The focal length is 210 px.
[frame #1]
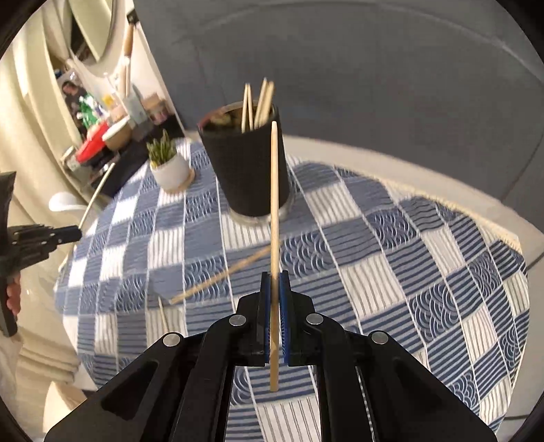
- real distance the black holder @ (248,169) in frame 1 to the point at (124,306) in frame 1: 309 mm
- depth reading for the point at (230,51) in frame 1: 339 mm
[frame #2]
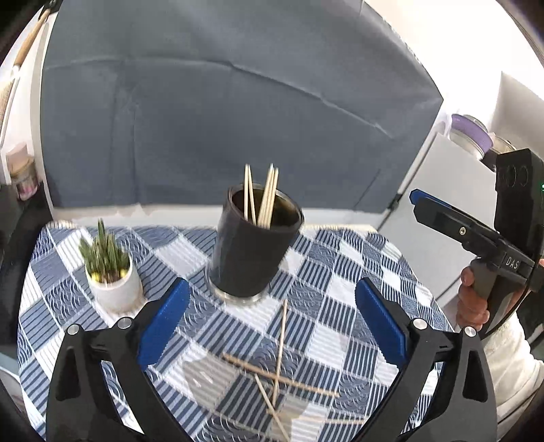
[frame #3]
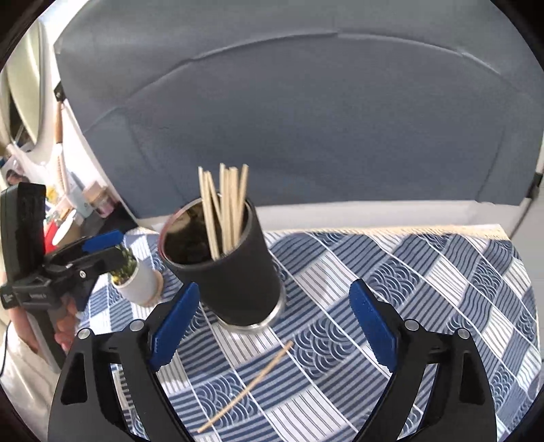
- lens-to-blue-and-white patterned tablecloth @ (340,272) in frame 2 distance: 468 mm
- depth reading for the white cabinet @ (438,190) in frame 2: 678 mm
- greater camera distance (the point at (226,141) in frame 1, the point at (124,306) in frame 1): the point at (124,306) in frame 1
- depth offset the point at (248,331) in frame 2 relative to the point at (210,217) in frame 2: -207 mm
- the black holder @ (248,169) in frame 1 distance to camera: 258 mm
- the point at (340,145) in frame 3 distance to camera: 310 mm
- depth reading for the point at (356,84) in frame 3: 230 mm
